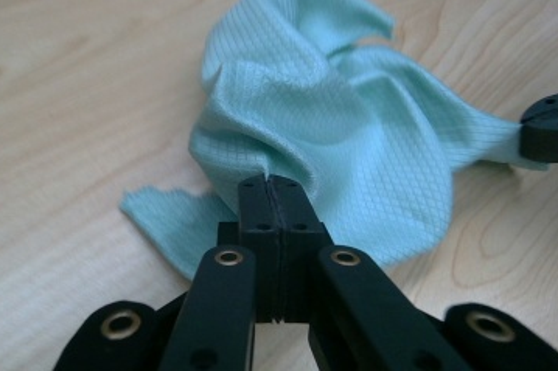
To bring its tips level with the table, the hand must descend 1.3 inches.
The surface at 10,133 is 0.0 inches above the table.
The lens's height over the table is 5.2 inches.
